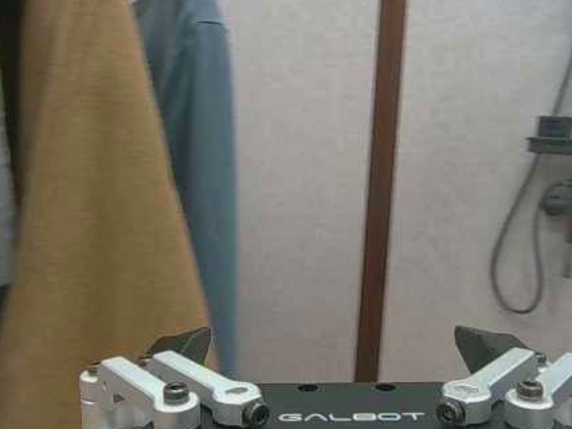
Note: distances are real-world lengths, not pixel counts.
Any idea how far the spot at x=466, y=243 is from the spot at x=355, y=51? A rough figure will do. Around 0.7m, point to point.
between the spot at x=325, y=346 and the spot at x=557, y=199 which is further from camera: The spot at x=325, y=346, by depth.
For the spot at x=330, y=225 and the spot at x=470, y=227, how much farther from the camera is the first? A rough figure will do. About 0.3m further away.
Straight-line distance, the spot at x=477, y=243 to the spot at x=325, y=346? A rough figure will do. It's about 0.7m.
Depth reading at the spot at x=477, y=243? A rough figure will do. 1.6m.
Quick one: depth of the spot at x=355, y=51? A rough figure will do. 1.8m, roughly.
